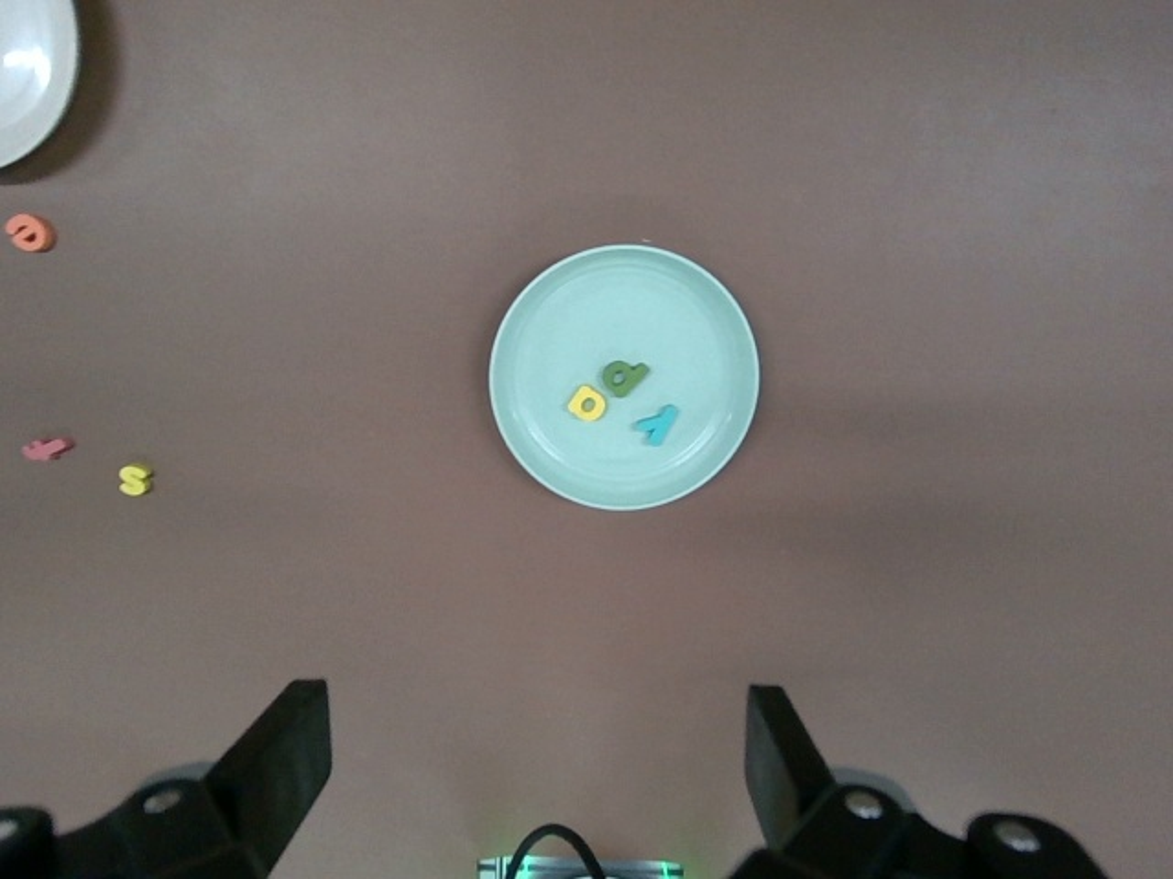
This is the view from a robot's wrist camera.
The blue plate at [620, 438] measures 20 centimeters across.
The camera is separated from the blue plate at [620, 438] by 55 centimeters.
